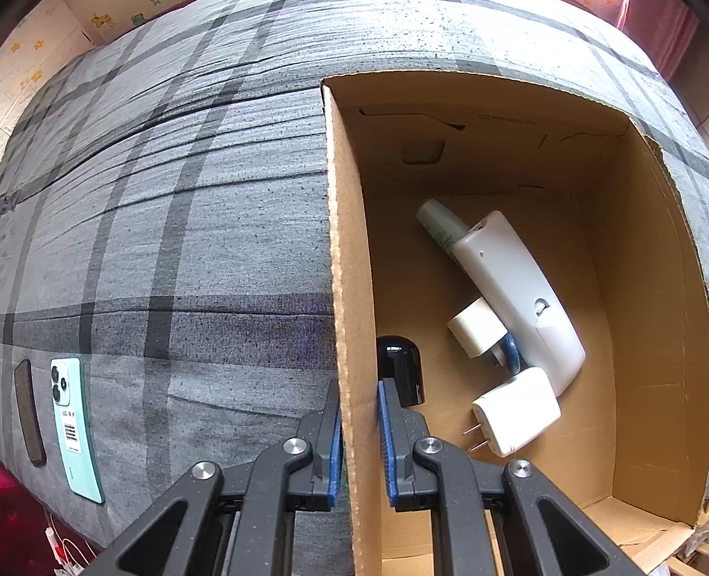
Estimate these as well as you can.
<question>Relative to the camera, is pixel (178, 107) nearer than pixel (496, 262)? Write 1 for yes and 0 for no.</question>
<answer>0</answer>
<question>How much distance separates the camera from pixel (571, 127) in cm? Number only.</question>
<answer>14.1</answer>
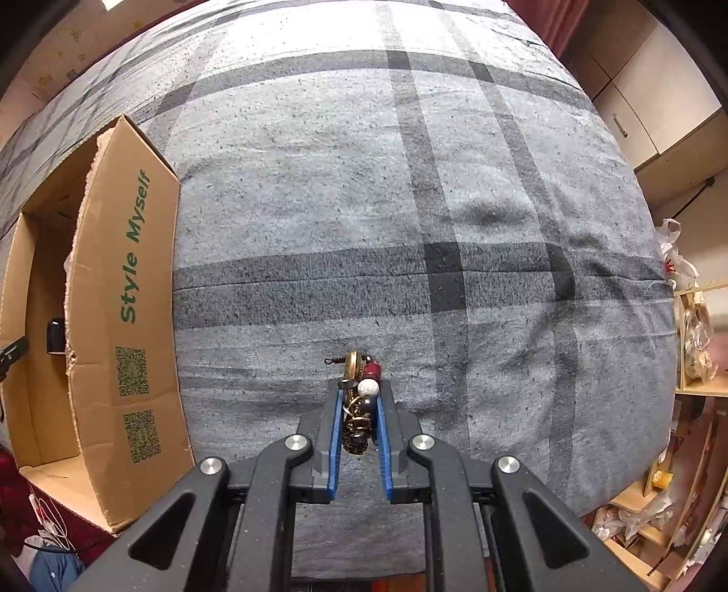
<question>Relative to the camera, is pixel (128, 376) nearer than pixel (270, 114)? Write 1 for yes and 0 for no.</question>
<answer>1</answer>
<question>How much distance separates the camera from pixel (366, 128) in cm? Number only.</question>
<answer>22.2</answer>
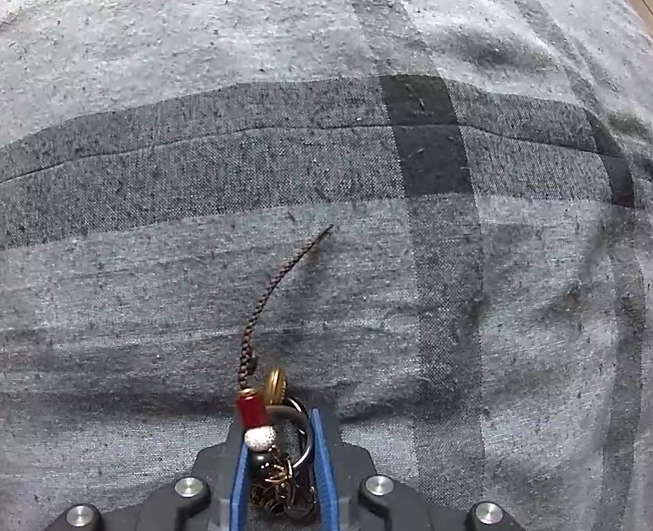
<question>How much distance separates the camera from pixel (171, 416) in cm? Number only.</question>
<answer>10.7</answer>
